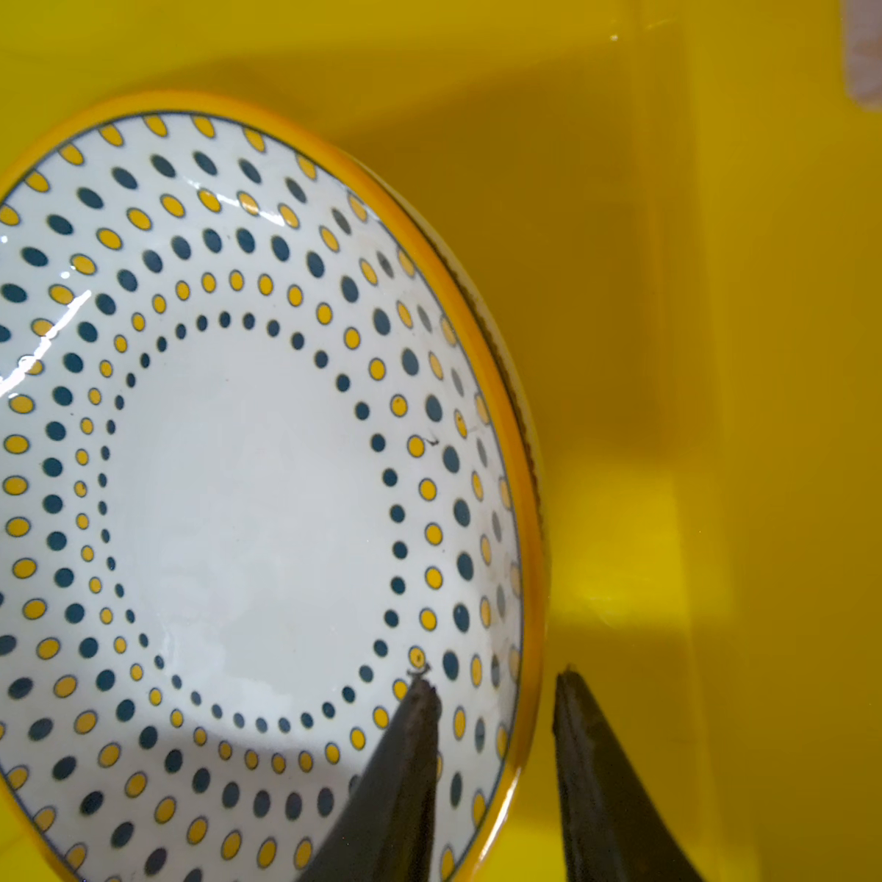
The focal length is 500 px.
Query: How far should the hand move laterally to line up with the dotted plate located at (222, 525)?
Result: It comes to 82 mm left.
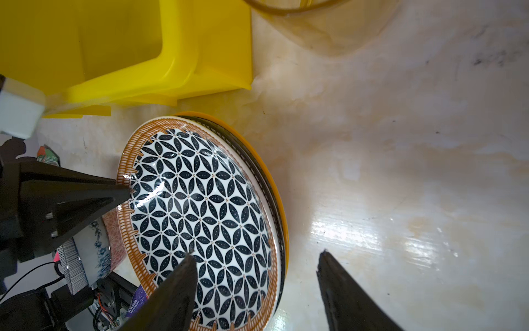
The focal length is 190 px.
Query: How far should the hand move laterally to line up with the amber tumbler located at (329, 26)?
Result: It comes to 57 mm right.
